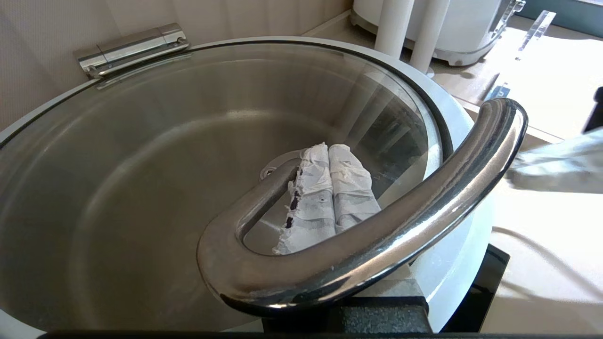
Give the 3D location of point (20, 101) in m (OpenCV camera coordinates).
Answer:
(-0.262, -0.067, 0.280)

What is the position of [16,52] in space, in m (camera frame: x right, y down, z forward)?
(-0.246, -0.105, 0.260)

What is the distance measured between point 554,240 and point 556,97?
0.294 meters

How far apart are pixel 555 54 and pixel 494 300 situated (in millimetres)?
562

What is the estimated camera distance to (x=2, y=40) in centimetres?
24.9

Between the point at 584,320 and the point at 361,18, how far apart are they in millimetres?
571

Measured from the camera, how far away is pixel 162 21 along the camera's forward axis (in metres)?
0.343

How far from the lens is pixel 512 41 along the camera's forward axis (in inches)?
25.13

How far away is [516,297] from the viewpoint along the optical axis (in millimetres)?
284

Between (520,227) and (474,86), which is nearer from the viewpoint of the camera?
(520,227)

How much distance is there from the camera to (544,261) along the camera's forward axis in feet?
1.013

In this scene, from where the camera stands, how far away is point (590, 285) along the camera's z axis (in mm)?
291

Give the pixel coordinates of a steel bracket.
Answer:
[134,47]

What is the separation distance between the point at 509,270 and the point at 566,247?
7.6cm

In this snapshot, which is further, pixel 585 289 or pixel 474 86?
pixel 474 86

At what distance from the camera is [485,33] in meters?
0.521

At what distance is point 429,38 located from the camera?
0.471 m

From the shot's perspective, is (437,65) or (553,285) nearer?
(553,285)
